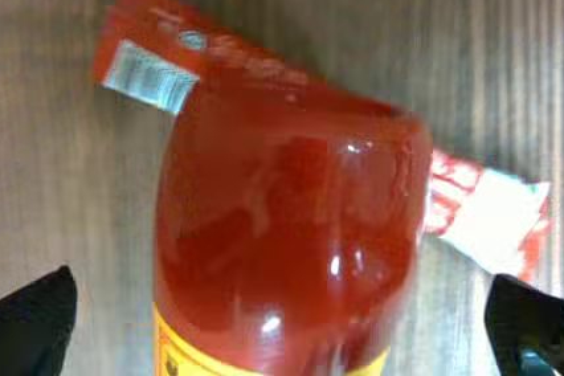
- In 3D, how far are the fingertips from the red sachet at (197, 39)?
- The red sachet at (197, 39) is 74 millimetres away.
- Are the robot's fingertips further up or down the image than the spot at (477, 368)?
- In the image, the robot's fingertips appear further up.
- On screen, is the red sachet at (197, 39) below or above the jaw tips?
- The red sachet at (197, 39) appears above the jaw tips in the picture.
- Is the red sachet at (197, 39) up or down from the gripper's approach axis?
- Go up.
